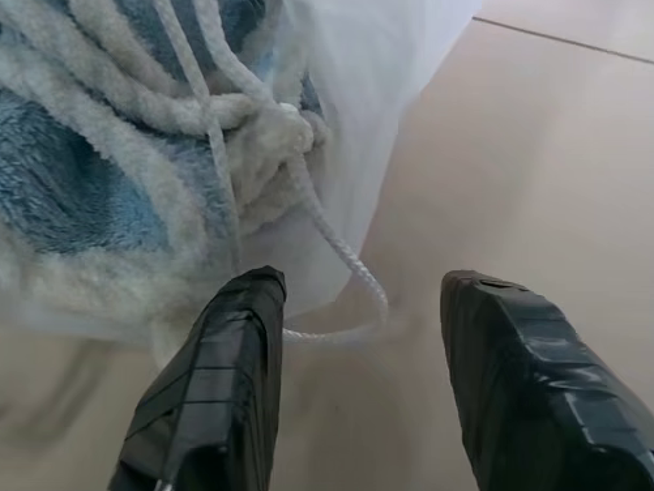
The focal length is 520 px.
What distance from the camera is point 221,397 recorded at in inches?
2.41

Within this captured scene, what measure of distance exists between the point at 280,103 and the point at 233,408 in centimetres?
5.0

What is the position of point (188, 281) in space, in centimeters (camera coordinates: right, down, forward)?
(-2.3, 0.6, 8.3)

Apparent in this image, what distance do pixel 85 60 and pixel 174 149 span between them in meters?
0.02

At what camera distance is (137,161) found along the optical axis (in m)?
0.08

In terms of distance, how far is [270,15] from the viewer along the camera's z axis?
90 mm

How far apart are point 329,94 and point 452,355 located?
0.05 m

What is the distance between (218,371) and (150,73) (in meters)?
0.05

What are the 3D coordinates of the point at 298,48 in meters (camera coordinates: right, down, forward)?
(-0.005, -0.035, 0.091)

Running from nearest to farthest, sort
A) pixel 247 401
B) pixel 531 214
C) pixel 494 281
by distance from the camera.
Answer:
pixel 247 401 < pixel 494 281 < pixel 531 214

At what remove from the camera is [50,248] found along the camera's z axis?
7.8 centimetres

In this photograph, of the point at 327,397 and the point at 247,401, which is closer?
the point at 247,401

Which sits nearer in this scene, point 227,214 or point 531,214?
point 227,214

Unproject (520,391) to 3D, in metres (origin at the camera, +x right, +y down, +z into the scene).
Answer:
(0.024, 0.018, 0.065)

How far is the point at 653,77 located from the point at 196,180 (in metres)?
0.17

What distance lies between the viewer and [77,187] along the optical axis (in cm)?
7.8

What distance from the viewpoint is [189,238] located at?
8.1cm

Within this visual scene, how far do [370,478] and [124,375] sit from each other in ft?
0.23

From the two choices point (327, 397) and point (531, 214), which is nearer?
point (327, 397)

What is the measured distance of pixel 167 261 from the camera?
0.271 feet

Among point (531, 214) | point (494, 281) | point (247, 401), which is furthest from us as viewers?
point (531, 214)

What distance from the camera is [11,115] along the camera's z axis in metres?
0.07

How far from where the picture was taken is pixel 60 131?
0.08 meters
